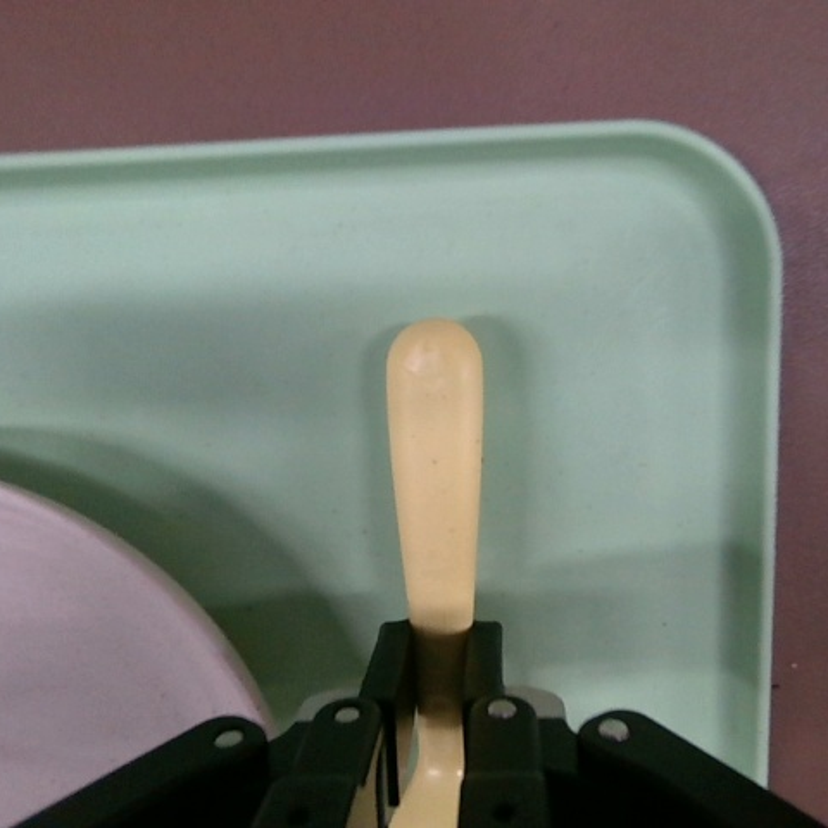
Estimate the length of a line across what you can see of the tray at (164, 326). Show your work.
Actual span ≈ 13.8 cm
Edge pixels: (354, 137), (354, 680)
Apparent span = 680 - 137 = 543 px
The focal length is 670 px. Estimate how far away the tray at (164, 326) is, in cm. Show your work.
Depth = focal length × actual span / apparent span = 670 × 13.8 / 543 = 17.0 cm
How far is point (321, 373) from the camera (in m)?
0.166
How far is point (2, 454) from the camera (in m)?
0.170
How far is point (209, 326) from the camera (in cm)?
16.4
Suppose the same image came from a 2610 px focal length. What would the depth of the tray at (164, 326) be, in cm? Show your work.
Depth = focal length × actual span / apparent span = 2610 × 13.8 / 543 = 66.3 cm
